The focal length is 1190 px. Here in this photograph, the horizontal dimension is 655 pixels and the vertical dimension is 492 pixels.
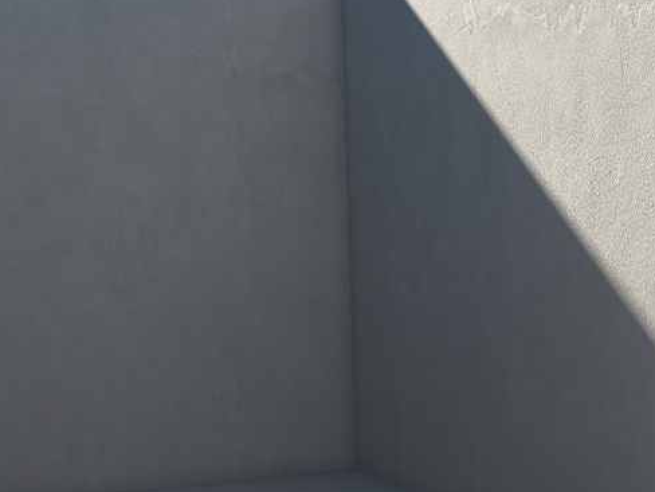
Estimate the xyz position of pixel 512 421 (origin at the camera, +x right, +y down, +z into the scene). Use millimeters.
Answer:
(689, 654, 4451)

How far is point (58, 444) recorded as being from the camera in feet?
17.5

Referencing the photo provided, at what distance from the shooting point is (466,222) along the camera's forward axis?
4.73m

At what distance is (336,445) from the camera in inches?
229

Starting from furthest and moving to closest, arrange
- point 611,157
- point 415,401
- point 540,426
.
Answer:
point 415,401 > point 540,426 > point 611,157

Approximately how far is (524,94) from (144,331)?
7.11 feet

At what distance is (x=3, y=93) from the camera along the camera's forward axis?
207 inches

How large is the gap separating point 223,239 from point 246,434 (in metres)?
0.94

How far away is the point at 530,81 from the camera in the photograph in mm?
4254

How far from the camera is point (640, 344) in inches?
146

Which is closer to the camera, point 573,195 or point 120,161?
point 573,195

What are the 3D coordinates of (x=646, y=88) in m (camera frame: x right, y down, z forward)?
(0.97, -0.48, 3.65)

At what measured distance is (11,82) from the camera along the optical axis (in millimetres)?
5266

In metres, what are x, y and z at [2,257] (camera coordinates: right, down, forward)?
(-1.45, 0.05, 5.25)

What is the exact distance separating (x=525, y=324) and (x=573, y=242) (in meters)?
0.44

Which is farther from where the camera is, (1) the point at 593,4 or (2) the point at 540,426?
(2) the point at 540,426

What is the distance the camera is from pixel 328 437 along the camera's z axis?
581 cm

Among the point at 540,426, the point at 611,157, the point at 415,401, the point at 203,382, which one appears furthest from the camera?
the point at 203,382

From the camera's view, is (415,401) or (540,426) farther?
(415,401)

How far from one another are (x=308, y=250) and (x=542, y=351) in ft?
5.91

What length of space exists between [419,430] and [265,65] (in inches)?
74.2

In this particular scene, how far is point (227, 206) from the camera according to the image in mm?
5633

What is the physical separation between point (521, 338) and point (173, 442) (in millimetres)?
1932
